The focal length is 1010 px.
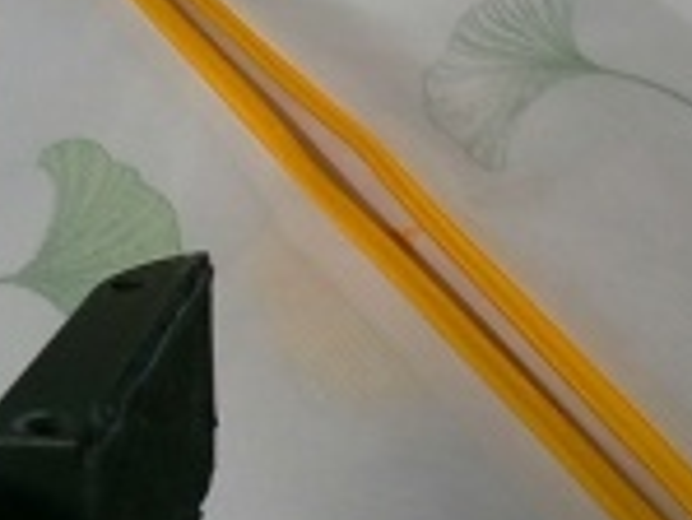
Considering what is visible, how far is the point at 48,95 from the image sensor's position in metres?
0.224

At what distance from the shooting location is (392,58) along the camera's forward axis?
0.210m

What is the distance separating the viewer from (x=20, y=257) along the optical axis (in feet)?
0.686

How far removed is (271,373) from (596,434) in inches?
2.34

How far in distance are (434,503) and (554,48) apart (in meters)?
0.095

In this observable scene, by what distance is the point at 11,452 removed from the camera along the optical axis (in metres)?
0.069

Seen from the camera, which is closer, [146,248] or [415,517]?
[415,517]

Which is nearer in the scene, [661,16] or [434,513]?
[434,513]

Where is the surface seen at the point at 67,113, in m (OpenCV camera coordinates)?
(-0.060, -0.032, 0.221)

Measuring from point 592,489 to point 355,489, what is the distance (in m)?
0.040

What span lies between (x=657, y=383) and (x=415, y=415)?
42mm

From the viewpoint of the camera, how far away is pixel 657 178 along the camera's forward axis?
187mm

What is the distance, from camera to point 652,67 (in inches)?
7.76

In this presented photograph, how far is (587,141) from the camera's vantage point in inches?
7.60

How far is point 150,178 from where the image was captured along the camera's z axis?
0.689 feet

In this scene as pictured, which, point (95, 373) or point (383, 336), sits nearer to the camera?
point (95, 373)

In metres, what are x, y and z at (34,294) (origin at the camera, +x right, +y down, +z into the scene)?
(-0.062, 0.007, 0.205)

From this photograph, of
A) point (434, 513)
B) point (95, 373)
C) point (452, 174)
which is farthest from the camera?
point (452, 174)

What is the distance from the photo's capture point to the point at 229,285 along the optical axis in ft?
0.644

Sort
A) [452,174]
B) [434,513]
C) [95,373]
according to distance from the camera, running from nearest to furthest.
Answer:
[95,373], [434,513], [452,174]

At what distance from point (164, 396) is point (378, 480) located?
3.80 inches

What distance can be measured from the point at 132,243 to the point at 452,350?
6.9 centimetres

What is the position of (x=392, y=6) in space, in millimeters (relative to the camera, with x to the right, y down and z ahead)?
(10, -54, 215)
